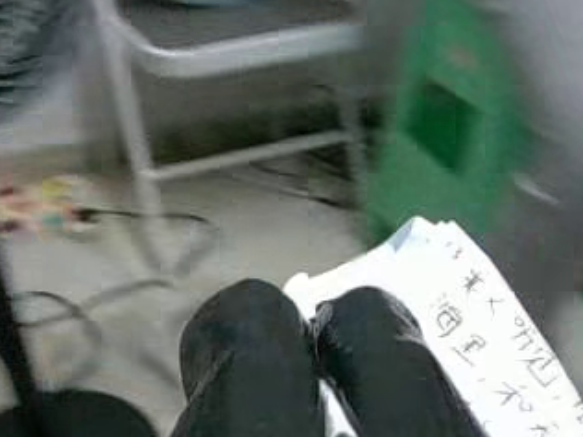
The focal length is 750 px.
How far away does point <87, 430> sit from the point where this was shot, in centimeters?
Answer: 92.4 cm
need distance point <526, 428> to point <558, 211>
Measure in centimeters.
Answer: 68.9 cm
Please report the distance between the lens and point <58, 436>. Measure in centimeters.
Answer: 91.4 cm
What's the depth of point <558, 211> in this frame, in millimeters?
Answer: 752 mm
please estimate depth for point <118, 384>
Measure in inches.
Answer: 41.0 in
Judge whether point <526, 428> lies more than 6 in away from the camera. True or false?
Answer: false
